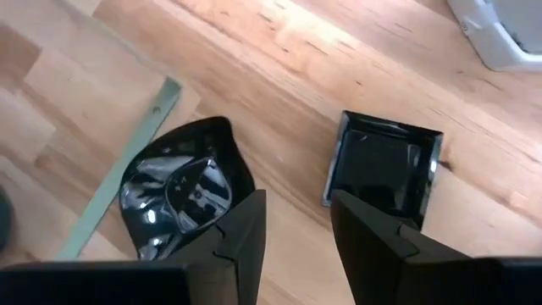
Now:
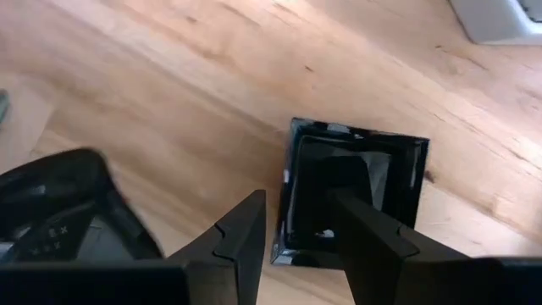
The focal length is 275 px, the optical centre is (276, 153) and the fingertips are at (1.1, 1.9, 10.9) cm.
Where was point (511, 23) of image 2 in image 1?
[508, 53]
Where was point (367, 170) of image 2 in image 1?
[395, 155]
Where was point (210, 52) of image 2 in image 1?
[295, 70]
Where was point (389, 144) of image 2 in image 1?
[412, 134]
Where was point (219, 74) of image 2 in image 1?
[300, 85]
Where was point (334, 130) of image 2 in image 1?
[372, 120]
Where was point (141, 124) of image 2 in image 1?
[249, 111]
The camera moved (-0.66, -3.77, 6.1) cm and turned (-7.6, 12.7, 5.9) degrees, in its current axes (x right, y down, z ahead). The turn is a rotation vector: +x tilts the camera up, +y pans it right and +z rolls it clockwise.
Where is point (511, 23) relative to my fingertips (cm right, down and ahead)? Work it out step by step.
Match in image 1: (508, 53)
Lens distortion: small
With the camera's turn undone = (508, 53) rotated by (7.6, -12.7, -5.9) degrees = (417, 8)
Shift in x = 417 - 511 = -94 px
Pixels from centre = 417 - 276 = 141 px
Depth = (focal length * move right - pixels from centre * move ahead) / shift = (275 * (-0.66) - 141 * 6.1) / (-94) = (-181.5 - 860.1) / (-94) = -1041.6 / (-94) = 11.1 cm
Right of the camera = (x - centre x) * depth / focal length = (511 - 276) * 11.1 / 275 = 9.5 cm
Down from the camera = (y - centre y) * depth / focal length = (23 - 153) * 11.1 / 275 = -5.2 cm
From the fingertips = (right, down, depth) - fingertips = (9.5, -5.2, 11.1) - (1.1, 1.9, 10.9) = (8.4, -7.1, 0.2) cm
Would the fingertips close on that exact spot? no
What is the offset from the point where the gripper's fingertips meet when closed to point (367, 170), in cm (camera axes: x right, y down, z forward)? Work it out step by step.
Match in image 1: (395, 155)
Lens distortion: small
With the camera's turn undone = (395, 155) rotated by (7.6, -12.7, -5.9) degrees = (327, 111)
Shift in y = 111 - 170 = -59 px
Pixels from centre = 111 - 153 = -42 px
Depth = (focal length * move down - pixels from centre * move ahead) / shift = (275 * (-3.77) - (-42) * 6.1) / (-59) = (-1036.75 - (-256.2)) / (-59) = -780.55 / (-59) = 13.2 cm
Right of the camera = (x - centre x) * depth / focal length = (367 - 276) * 13.2 / 275 = 4.4 cm
Down from the camera = (y - centre y) * depth / focal length = (170 - 153) * 13.2 / 275 = 0.8 cm
From the fingertips = (right, down, depth) - fingertips = (4.4, 0.8, 13.2) - (1.1, 1.9, 10.9) = (3.3, -1.1, 2.3) cm
Would the fingertips close on that exact spot? no
